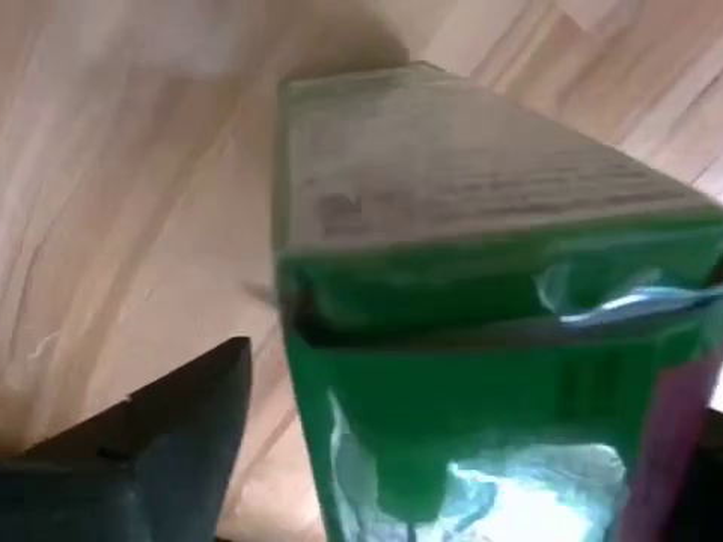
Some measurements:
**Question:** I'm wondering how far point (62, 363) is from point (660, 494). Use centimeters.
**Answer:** approximately 18.0 cm

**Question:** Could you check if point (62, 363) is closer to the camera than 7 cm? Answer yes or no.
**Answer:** no

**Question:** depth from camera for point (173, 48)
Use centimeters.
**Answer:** approximately 13.1 cm

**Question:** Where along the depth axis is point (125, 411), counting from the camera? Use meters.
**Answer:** approximately 0.068 m

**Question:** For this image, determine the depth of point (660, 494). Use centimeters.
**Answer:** approximately 6.2 cm

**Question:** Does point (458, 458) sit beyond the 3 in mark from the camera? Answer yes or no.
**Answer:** no

